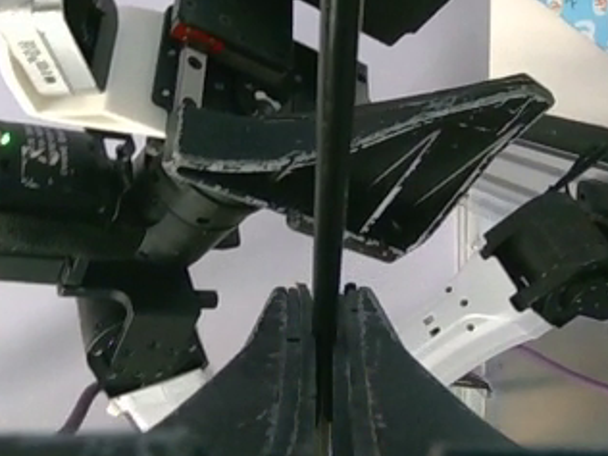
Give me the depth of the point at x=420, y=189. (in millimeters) Maybe 268 mm.
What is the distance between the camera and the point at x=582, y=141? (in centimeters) Its depth is about 64.6 cm.
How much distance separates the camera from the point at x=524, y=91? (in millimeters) The depth is 236 mm.
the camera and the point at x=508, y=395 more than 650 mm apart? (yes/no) yes
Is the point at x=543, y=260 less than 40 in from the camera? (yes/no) yes
